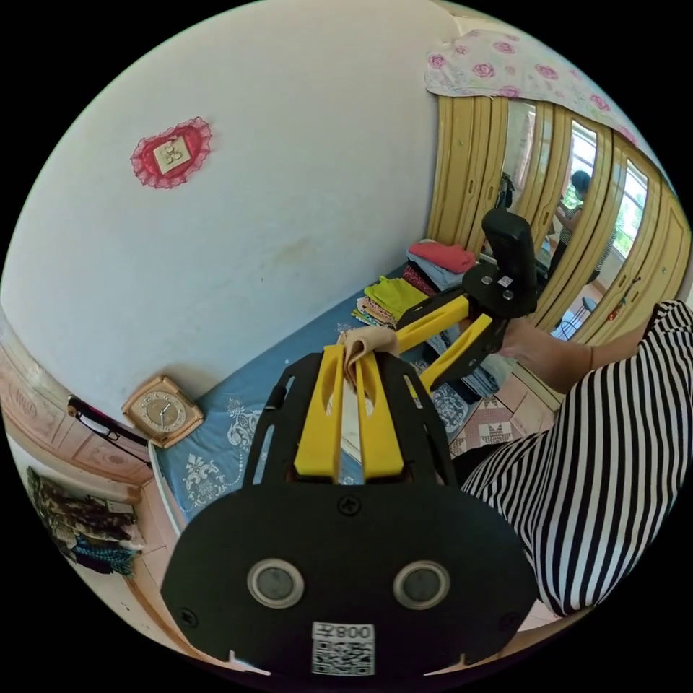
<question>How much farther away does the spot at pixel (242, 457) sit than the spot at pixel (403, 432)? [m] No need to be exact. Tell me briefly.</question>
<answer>Looks like 0.67 m.</answer>
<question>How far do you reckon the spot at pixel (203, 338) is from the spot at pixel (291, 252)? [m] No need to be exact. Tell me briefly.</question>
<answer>Straight line: 0.53 m.</answer>
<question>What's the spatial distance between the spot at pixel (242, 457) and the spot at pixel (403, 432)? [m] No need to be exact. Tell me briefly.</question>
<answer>Somewhere around 0.93 m.</answer>
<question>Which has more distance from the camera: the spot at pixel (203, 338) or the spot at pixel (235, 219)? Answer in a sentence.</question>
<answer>The spot at pixel (203, 338), it's more distant.</answer>
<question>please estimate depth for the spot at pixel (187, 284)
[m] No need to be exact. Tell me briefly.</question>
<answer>0.57 m, roughly.</answer>
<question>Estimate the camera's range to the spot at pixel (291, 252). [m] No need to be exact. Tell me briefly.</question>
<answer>0.79 m, roughly.</answer>
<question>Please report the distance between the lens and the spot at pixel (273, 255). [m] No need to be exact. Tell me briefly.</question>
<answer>Somewhere near 0.74 m.</answer>
